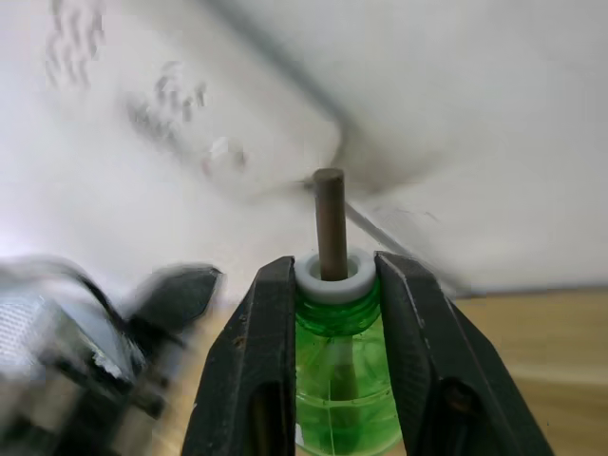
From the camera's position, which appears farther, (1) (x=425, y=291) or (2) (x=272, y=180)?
(2) (x=272, y=180)

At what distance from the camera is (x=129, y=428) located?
161 mm

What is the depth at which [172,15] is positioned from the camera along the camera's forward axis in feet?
0.43

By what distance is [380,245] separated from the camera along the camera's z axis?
0.898 ft

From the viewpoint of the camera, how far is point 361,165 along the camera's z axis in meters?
0.20

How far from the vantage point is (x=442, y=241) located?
242 mm

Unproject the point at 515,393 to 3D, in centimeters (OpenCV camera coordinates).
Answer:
(3.4, 2.7, 6.0)

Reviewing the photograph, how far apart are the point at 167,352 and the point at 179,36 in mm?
147

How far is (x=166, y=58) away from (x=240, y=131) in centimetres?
4.3

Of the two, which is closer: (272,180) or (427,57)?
(427,57)

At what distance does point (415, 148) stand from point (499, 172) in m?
0.04

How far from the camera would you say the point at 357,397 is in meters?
0.09

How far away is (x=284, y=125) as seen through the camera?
0.16 m

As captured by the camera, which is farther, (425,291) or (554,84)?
(554,84)

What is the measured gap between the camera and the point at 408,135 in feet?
0.57

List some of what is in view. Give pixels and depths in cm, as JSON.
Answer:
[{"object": "bottle", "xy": [348, 380], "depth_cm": 9.2}]

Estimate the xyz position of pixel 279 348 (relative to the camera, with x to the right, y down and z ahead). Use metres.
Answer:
(-0.004, 0.020, 0.063)

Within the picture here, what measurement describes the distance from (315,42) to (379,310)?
0.354 feet
